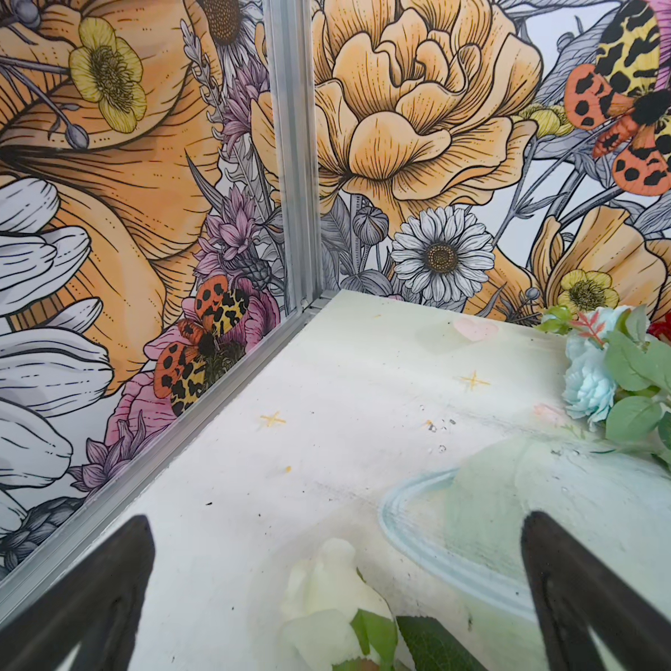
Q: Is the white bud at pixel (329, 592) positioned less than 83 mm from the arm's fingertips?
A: no
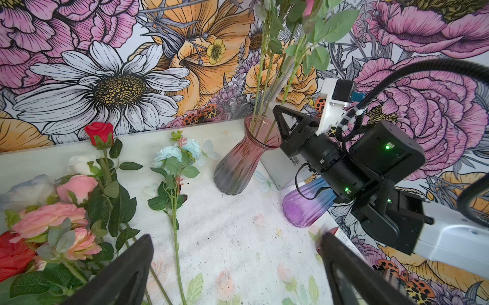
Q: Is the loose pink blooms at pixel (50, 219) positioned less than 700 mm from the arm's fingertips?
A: yes
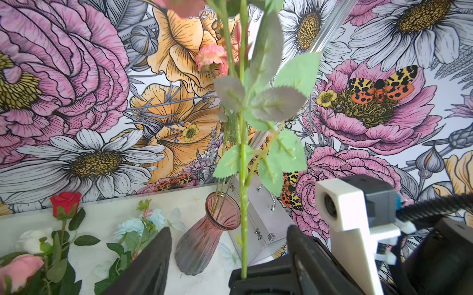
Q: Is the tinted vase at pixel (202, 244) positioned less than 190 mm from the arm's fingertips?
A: no
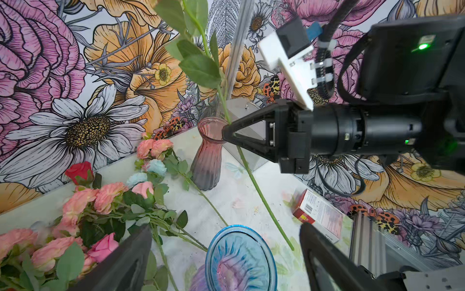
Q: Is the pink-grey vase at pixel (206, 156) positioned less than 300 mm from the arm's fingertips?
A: no
